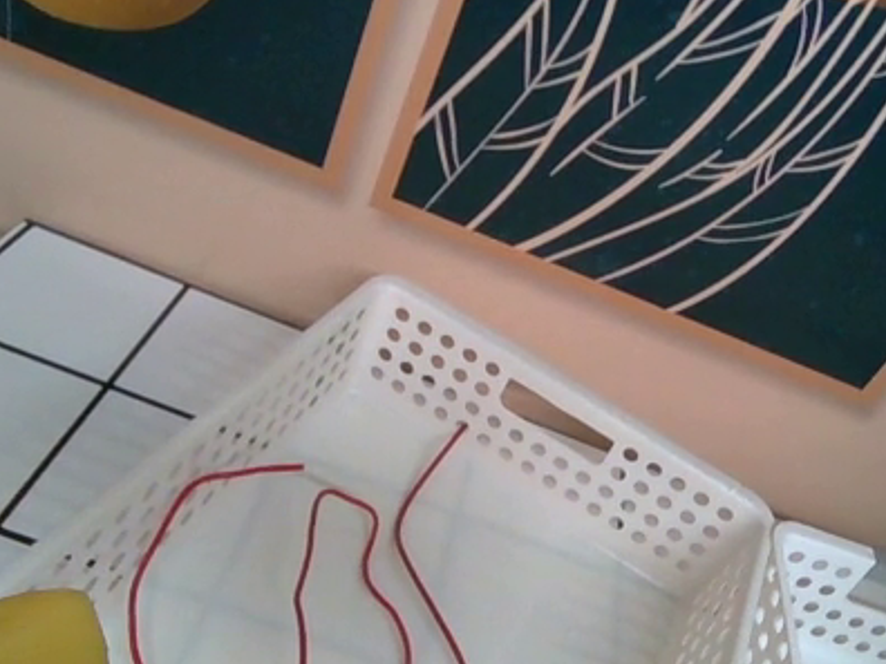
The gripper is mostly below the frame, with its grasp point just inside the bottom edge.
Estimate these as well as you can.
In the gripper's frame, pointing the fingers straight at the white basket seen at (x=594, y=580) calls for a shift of 0.033 metres to the right and 0.277 metres down.
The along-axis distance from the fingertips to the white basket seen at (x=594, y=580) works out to 0.305 metres.
